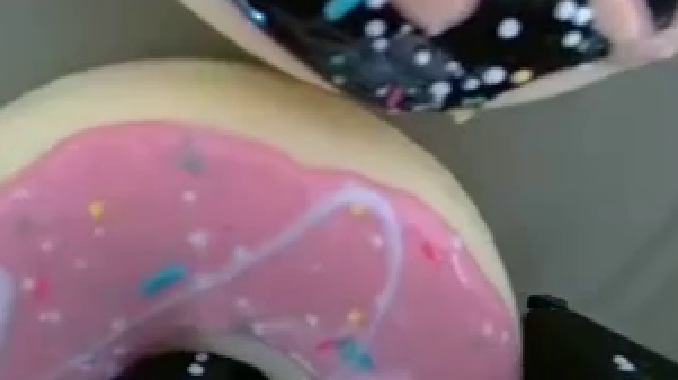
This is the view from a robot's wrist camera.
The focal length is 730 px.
How far is the pink donut @ (174,320) from me, looking through this camera? Measure in centimetres. Digits only.
=> 7.7
Less than 20 centimetres between the lens and the surface at (55,349)? (Y/N)
=> Y
What's the z-distance of the surface at (188,311) from the camera? Measure in centimetres. Digits only.
=> 7.7
camera to the surface at (593,234) distance pls
Measure in centimetres. Digits only.
=> 11.0
Compute the depth of the surface at (251,5) in camera coordinates. Measure in centimetres. Digits only.
=> 6.2
What depth would a depth sensor at the camera report for the surface at (366,273)? Measure in centimetres. Digits only.
=> 7.8
